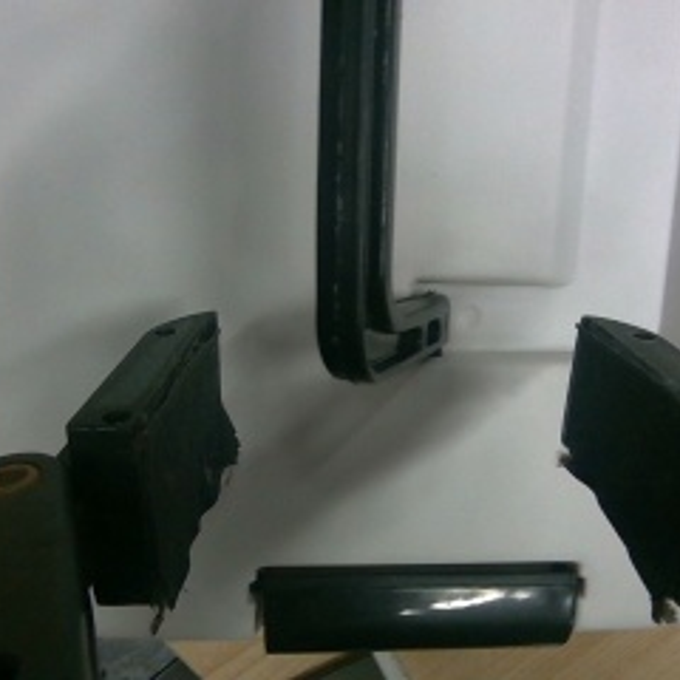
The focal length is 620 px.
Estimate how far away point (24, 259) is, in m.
0.120
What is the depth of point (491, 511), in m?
0.135
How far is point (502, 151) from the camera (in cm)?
12.5
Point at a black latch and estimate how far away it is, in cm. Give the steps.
Location: (417, 604)
Endpoints: (265, 611), (579, 602)
Apparent size = √((579 − 265)² + (611 − 602)²) = 314 px
Physical size ≈ 6.8 cm
Depth = focal length × physical size / apparent size = 620 × 6.8 / 314 = 13.4 cm
